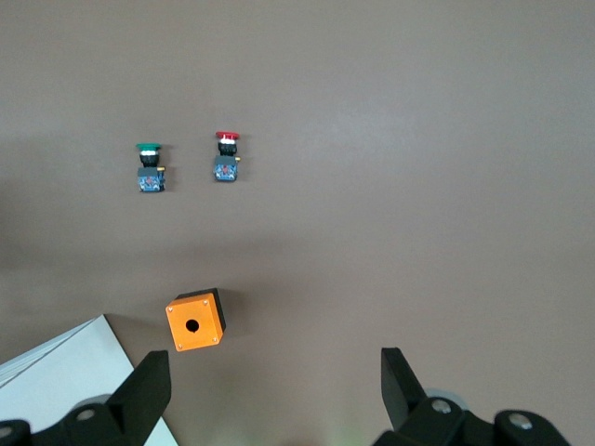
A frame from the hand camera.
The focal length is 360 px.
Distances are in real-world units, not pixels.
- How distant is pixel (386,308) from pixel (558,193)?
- Straight line: 35.6 cm.
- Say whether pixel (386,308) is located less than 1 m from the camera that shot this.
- yes
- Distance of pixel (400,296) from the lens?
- Roughly 63.7 cm.
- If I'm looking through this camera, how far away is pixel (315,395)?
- That's 66.2 cm.
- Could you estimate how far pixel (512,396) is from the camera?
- It's 66.4 cm away.
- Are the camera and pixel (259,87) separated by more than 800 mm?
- no
